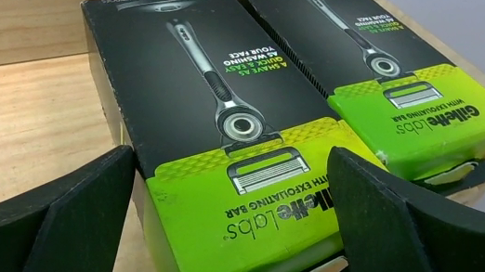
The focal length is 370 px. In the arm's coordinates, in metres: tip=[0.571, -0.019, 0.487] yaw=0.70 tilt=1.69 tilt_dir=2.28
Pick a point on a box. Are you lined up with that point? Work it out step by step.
Box: pixel (231, 135)
Where the gripper would land if lowered straight down: (223, 149)
Offset right in the picture: about 0.004 m
Offset up in the picture: about 0.009 m
Picture right, in the arm's axes = (cos(yaw), sin(yaw)) = (cos(0.70), sin(0.70)) = (0.765, 0.644)
Picture up, in the arm's axes = (-sin(yaw), cos(yaw)) = (-0.644, 0.765)
Move = offset right * picture right + offset up * picture up = 0.004 * (0.765, 0.644) + 0.009 * (-0.644, 0.765) = (-0.003, 0.009) m
Goal = tip + move = (0.571, -0.019) + (-0.003, 0.009) = (0.568, -0.010) m
Distance to move = sqrt((-0.003)^2 + 0.009^2) = 0.009 m
Lined up (within 0.02 m)? 0.009 < 0.02, so yes
